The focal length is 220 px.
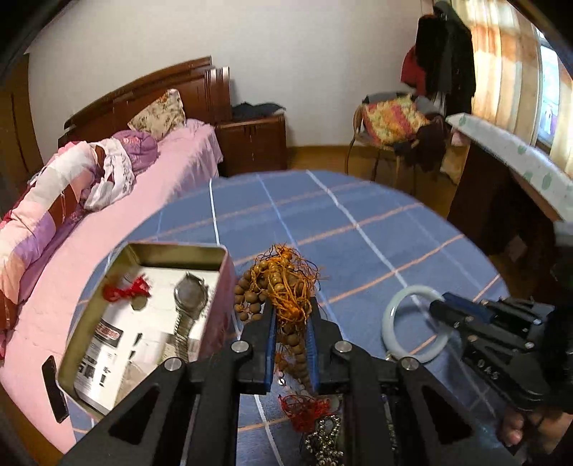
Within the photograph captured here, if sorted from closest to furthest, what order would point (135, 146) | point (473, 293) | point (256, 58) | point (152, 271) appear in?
point (473, 293), point (152, 271), point (135, 146), point (256, 58)

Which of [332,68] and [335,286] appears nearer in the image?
[335,286]

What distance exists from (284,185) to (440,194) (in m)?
1.775

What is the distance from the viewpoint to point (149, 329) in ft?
0.623

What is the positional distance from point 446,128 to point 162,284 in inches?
60.52

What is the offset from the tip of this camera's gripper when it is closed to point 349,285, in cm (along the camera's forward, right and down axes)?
(10.0, 6.6, 0.7)

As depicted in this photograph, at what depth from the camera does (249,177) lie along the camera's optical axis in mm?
397

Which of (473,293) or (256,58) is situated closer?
(473,293)

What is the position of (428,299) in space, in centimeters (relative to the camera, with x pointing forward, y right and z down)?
(17.7, 13.4, 5.0)

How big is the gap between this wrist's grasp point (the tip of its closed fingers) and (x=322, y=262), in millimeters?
133

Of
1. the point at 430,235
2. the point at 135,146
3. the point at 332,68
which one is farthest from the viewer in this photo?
the point at 332,68

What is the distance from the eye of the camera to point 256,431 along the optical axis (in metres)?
0.130

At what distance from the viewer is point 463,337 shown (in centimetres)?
11.5

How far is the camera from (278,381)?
0.163 meters

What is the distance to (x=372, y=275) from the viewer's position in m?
0.239

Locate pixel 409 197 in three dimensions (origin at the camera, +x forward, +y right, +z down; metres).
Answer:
(0.340, 0.211, -0.088)

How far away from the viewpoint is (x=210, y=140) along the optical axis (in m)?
1.317

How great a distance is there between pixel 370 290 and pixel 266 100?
78.52 inches

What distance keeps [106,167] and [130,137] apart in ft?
1.000

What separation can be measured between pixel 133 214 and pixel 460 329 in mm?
868

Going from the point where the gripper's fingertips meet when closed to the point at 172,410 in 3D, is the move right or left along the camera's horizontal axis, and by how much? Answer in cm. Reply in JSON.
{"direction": "left", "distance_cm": 3.5}

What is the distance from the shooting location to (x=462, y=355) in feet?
0.337

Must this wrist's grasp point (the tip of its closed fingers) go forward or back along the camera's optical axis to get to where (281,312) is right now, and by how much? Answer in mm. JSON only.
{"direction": "back", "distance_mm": 20}

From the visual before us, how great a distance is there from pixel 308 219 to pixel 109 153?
1.113 meters

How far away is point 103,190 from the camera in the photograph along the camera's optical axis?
672 millimetres

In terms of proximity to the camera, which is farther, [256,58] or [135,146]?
[256,58]

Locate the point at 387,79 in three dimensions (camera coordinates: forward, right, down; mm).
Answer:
(1554, 983, -1667)
